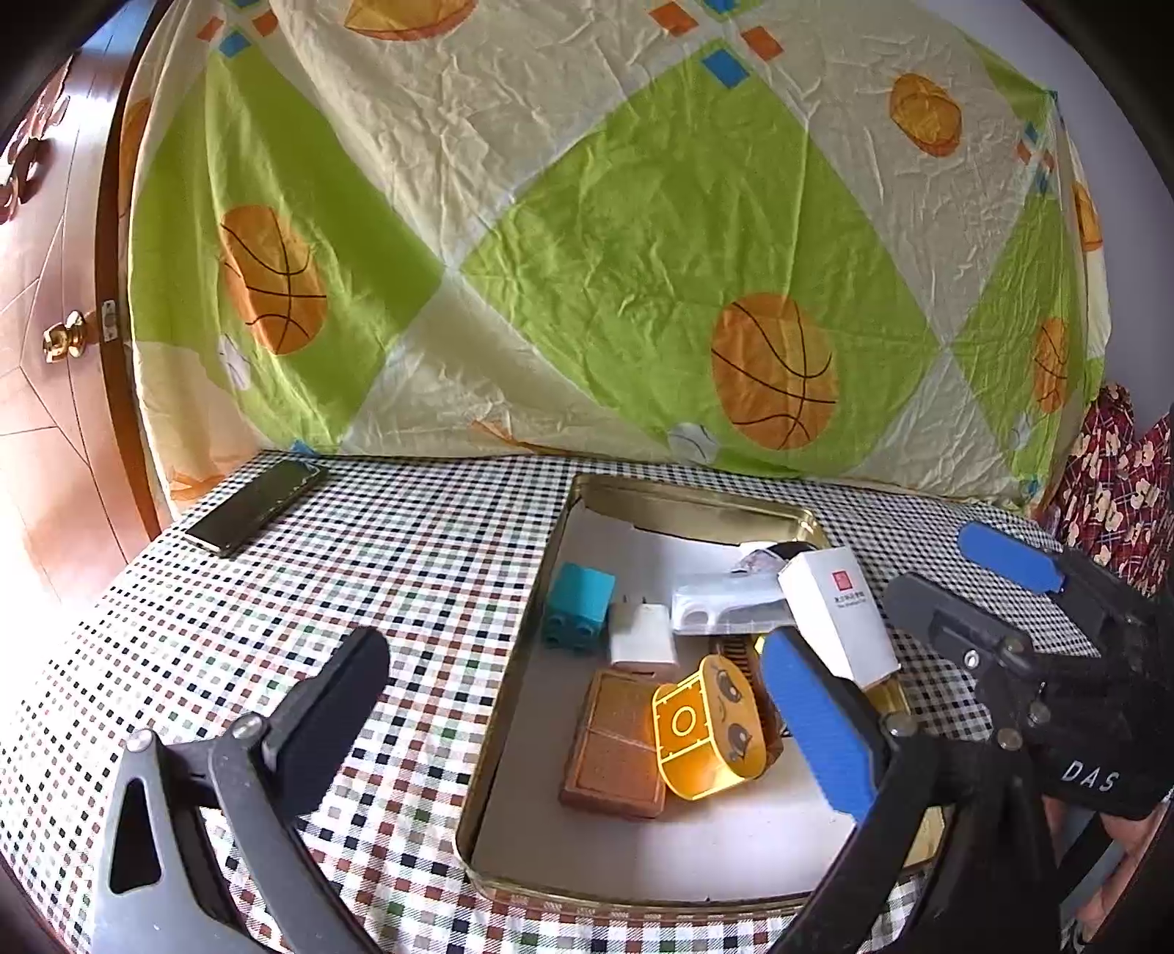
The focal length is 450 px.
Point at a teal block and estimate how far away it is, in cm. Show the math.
Position in the image: (580, 605)
Opposite edges: (568, 649), (585, 567)
Size in pixels = √((585 − 568)² + (649 − 567)²) = 84 px
True size ≈ 4.8 cm
Depth = focal length × true size ÷ size in pixels = 450 × 4.8 ÷ 84 = 25.7 cm
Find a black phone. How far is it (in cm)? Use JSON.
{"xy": [252, 505], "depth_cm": 34.1}
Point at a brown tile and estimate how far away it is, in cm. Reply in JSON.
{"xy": [617, 746], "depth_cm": 17.4}
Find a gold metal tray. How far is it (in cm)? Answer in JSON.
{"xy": [513, 661], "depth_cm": 19.8}
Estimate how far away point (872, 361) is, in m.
0.390
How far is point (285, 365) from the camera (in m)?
0.367
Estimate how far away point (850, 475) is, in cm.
46.8
